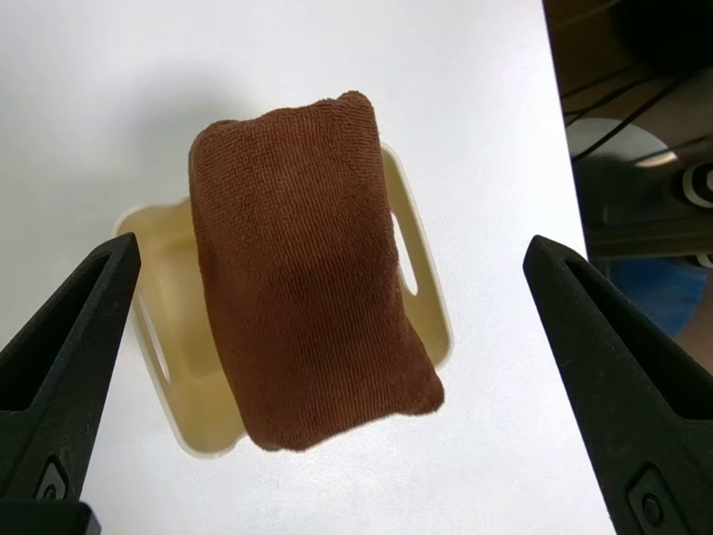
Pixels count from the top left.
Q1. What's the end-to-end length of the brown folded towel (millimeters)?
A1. About 105 mm

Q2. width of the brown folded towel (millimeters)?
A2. About 69 mm

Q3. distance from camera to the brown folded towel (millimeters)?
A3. About 167 mm

